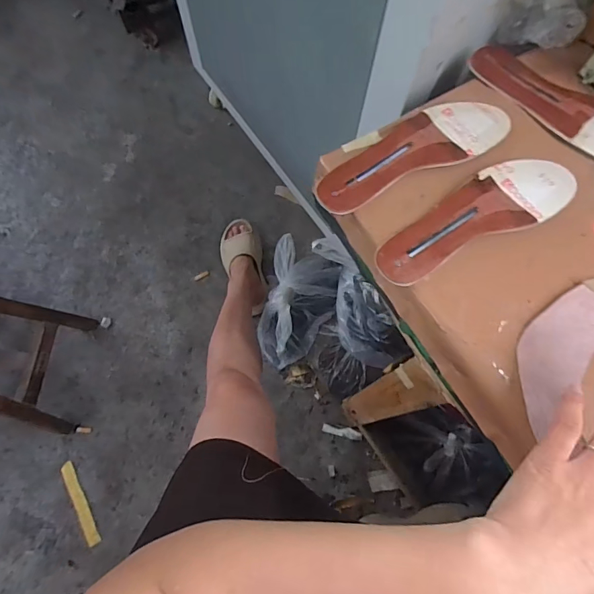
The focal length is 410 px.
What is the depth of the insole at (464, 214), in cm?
41.7
